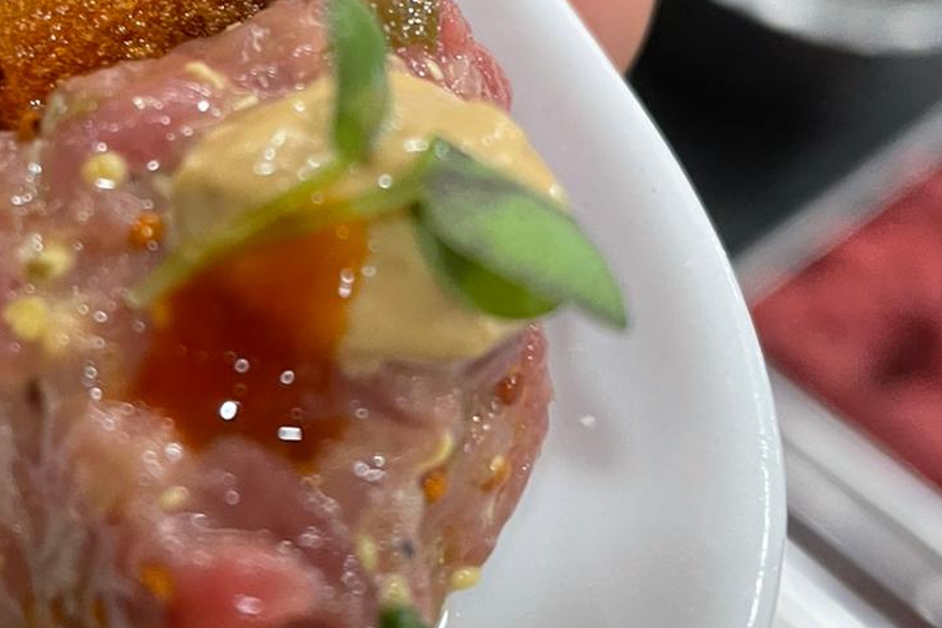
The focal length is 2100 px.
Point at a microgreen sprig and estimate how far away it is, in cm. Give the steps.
Location: (435, 192)
Endpoints: (318, 167), (615, 279)
Apparent size = √((615 - 318)² + (279 - 167)²) = 317 px
Real size ≈ 1.3 cm
Distance from the camera = focal length · real size / apparent size = 2100 · 1.3 / 317 = 8.6 cm
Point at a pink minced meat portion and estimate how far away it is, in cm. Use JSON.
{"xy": [231, 525], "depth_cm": 9.3}
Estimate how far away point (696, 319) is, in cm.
11.7
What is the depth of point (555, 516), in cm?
11.6
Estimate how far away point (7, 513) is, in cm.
9.9
